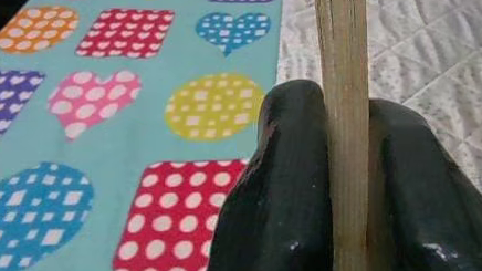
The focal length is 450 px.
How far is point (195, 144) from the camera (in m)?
0.571
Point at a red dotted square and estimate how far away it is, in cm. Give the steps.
Pixel: (132, 33)
Opposite edges: (88, 32), (165, 34)
Span in pixels = √((165 - 88)² + (34 - 32)²) = 77 px
Real span ≈ 13.1 cm
Distance from the camera = focal length × real span / span in pixels = 450 × 13.1 / 77 = 76.6 cm
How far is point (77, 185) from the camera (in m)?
0.522
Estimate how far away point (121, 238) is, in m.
0.468
